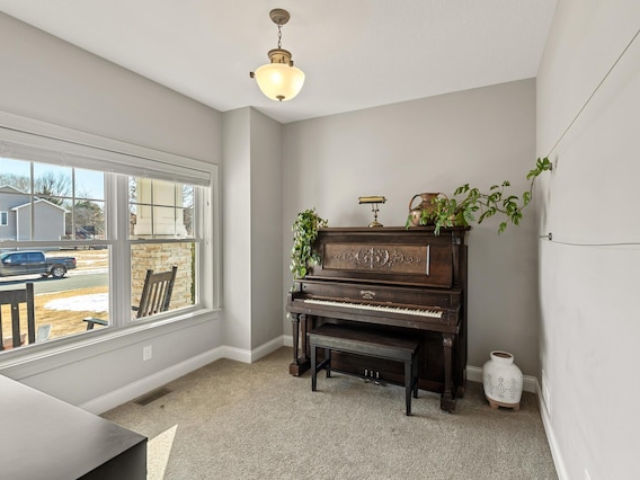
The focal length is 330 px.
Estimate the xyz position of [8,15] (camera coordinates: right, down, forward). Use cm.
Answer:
(-189, -136, 203)

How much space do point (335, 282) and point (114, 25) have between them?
2.47 m

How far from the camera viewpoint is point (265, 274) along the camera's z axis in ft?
12.2

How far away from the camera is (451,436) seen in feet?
7.27

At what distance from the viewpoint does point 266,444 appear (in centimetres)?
214

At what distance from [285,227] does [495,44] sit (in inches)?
104

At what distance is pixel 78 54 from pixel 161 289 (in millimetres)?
1942

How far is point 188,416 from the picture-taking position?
8.06ft

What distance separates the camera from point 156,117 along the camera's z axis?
2.93 metres

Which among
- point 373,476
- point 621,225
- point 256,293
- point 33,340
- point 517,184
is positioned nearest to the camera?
point 621,225

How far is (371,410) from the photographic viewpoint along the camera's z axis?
254 centimetres

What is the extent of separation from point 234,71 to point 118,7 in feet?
2.93

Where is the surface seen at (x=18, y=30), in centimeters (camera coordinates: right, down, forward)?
(-187, -129, 208)

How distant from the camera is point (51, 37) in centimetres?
223

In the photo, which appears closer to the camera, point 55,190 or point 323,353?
point 55,190

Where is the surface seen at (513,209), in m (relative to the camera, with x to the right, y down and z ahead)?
(1.50, -0.24, 2.58)

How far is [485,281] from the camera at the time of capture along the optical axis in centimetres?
299

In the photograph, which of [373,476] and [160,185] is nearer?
[373,476]

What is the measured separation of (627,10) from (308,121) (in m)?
3.12

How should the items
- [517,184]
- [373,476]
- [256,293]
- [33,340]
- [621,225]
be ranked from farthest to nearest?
[256,293], [517,184], [33,340], [373,476], [621,225]

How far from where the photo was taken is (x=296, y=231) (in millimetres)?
3276

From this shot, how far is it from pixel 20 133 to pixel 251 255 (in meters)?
1.99

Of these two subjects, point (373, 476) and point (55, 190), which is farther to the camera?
point (55, 190)
